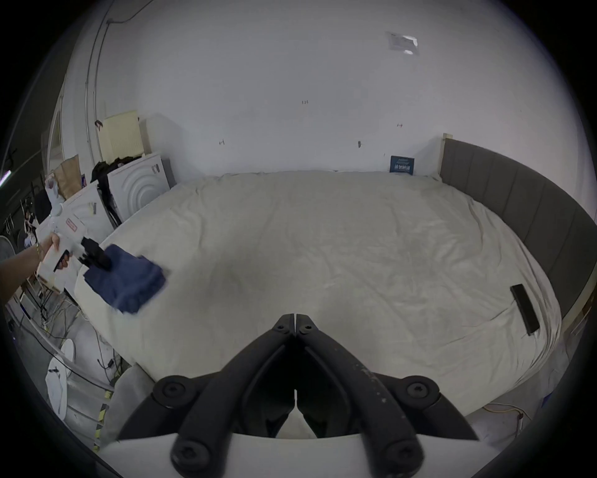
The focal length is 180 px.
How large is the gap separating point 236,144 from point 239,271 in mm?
1103

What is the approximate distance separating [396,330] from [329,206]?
1.512ft

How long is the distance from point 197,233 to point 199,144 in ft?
3.518

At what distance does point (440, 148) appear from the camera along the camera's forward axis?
0.840 meters

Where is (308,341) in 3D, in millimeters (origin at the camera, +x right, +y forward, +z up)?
(5, 76, -49)

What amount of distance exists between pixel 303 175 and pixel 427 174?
89.8cm

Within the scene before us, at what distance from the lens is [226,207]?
0.666 metres

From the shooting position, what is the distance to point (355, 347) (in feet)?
0.759

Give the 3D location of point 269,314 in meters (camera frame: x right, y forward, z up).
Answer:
(-0.052, 0.291, -0.133)

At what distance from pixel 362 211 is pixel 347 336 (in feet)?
1.396

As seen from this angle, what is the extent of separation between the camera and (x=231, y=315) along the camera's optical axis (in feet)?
0.953

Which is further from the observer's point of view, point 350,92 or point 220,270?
point 350,92

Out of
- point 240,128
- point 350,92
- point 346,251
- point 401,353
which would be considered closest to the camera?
point 401,353

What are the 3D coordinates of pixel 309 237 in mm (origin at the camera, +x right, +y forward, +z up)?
(29, 468, 6)

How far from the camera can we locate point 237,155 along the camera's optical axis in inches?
45.52

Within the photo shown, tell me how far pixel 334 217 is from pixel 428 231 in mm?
299

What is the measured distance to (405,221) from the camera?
1.620 ft

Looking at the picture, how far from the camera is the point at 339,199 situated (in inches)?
25.64

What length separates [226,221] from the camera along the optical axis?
0.573 meters

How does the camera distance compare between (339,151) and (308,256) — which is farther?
(339,151)

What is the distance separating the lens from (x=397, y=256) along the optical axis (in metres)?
0.380

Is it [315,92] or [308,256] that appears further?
[315,92]

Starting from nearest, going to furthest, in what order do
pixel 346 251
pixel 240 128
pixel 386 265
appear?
pixel 386 265 → pixel 346 251 → pixel 240 128
